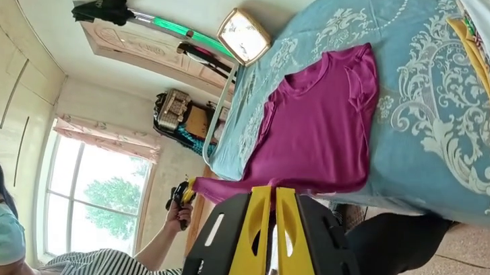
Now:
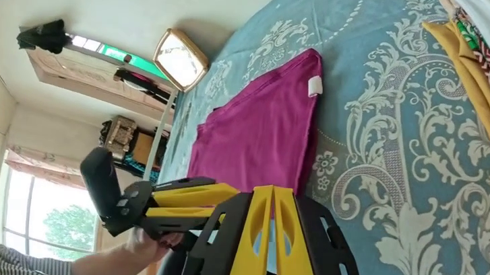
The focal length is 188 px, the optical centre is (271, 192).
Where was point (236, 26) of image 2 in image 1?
[298, 9]
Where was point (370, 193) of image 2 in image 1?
[415, 115]
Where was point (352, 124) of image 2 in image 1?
[402, 80]
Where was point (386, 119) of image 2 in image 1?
[423, 76]
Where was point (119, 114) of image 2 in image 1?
[174, 87]
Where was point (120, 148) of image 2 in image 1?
[175, 118]
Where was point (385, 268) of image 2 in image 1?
[427, 155]
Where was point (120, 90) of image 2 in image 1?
[177, 64]
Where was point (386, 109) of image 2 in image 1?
[423, 70]
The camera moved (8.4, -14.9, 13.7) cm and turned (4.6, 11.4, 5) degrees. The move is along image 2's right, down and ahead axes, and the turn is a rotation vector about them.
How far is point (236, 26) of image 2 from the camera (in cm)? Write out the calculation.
Match in image 1: (298, 9)
Lens distortion: too large to triangulate
Depth ≈ 80.3 cm
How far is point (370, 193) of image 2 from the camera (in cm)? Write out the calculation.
Match in image 1: (415, 115)
Lens distortion: too large to triangulate
Depth ≈ 21.7 cm
